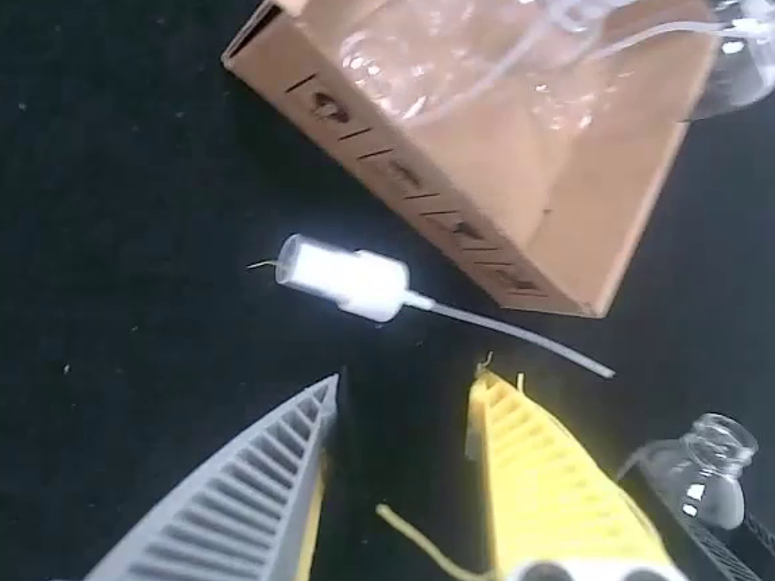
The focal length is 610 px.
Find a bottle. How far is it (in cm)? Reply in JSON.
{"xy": [694, 469], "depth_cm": 21.9}
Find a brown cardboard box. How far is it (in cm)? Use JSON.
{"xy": [542, 216], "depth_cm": 29.1}
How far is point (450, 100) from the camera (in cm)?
26.1
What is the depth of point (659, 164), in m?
0.25
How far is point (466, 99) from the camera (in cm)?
26.6
